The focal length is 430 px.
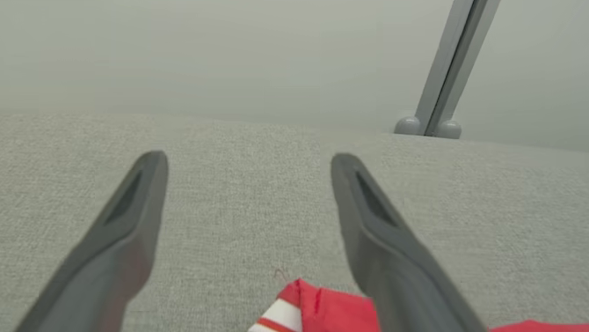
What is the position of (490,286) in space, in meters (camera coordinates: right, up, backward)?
(0.114, -0.070, -0.265)

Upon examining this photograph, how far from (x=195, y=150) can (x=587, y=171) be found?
1.159 feet

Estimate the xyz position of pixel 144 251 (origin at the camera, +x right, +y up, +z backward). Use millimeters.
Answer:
(-28, -16, -82)

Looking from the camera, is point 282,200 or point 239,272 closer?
point 239,272

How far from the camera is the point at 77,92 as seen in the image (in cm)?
68.7

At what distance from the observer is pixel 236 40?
0.649 meters

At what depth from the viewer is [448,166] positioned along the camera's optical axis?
37.8 centimetres

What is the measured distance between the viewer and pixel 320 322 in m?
0.194

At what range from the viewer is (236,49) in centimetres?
65.6

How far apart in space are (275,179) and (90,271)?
0.260m

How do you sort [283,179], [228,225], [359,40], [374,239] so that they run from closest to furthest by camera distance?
[374,239]
[228,225]
[283,179]
[359,40]

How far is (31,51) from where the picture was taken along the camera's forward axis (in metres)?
0.642

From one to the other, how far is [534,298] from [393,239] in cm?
22.7

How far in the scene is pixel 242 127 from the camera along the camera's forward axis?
1.311 ft

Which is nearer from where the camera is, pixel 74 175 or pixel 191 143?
pixel 74 175

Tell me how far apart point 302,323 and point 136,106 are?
0.601 meters

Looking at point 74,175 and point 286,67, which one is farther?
point 286,67

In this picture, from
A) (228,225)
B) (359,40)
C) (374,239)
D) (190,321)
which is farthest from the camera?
(359,40)

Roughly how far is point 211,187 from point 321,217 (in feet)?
0.266

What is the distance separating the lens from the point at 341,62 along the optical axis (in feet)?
2.222

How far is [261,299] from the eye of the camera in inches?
9.21

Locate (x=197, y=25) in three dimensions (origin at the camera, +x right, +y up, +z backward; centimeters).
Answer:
(-14.6, 21.4, -63.1)

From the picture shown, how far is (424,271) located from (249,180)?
0.255m
